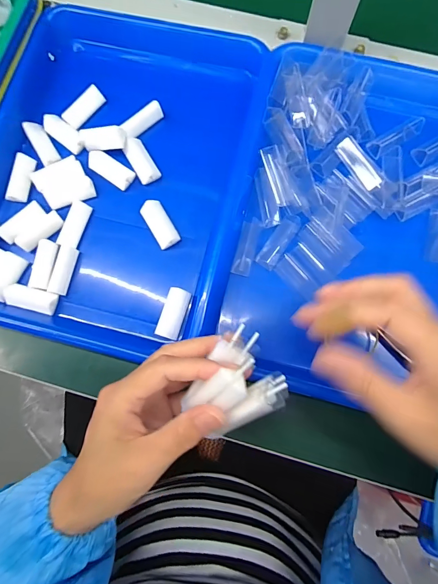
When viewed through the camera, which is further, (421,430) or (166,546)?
(166,546)

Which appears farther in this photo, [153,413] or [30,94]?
[30,94]

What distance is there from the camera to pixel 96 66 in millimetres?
372

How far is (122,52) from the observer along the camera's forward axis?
373 millimetres

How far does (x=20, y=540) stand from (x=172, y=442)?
0.412 feet

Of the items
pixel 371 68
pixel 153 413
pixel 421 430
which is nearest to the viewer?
pixel 421 430

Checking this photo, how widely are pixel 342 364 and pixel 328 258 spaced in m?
0.146

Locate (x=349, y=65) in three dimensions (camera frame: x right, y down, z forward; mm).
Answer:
(127, -220, 331)

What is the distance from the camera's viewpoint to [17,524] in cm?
23.2

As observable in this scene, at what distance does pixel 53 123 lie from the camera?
0.347 meters

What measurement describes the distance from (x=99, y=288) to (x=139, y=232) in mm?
66

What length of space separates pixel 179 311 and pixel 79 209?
0.466 feet

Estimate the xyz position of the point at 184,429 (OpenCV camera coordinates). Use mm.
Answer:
(-22, 88, 217)

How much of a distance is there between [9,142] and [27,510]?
1.081 feet

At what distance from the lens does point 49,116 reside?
346 millimetres

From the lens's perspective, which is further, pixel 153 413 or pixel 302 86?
pixel 302 86

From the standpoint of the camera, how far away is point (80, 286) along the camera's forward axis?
1.081 feet

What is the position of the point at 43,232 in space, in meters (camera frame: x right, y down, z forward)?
(-0.171, -0.058, 0.333)

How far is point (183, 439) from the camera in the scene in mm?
217

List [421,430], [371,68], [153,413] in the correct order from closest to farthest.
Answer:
[421,430] → [153,413] → [371,68]

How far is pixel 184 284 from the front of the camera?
32.3 centimetres

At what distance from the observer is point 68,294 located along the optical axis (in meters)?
0.326

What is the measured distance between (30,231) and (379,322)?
0.316m
